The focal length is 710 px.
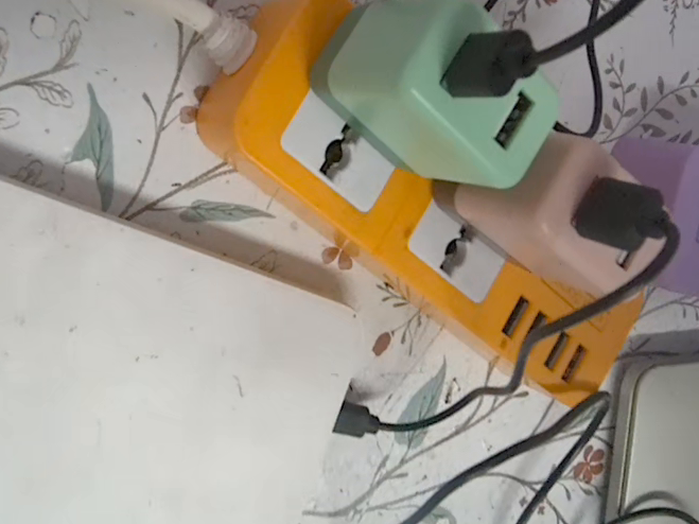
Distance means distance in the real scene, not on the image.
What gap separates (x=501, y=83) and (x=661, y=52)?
160 mm

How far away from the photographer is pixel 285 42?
0.582 feet

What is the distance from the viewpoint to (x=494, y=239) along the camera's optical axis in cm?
20.0

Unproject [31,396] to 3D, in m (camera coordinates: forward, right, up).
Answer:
(0.175, -0.081, -0.031)

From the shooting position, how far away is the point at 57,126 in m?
0.178

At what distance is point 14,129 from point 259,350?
88mm

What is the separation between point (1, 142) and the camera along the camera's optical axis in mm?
172

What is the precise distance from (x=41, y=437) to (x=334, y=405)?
0.084m

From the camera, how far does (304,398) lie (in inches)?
8.43

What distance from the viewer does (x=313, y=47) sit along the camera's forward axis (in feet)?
0.594

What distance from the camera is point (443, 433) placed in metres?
0.258

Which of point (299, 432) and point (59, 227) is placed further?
point (299, 432)

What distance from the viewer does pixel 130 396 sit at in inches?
7.40

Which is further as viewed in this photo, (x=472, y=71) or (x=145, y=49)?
(x=145, y=49)

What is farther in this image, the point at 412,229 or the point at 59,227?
the point at 412,229

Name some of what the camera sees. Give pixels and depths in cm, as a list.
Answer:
- green charger (425, 94): 14.8 cm
- orange power strip (502, 315): 22.9 cm
- pink charger (535, 215): 17.4 cm

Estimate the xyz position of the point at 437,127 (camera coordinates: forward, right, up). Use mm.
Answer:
(152, 18, 27)

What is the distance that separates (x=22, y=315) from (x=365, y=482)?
125mm
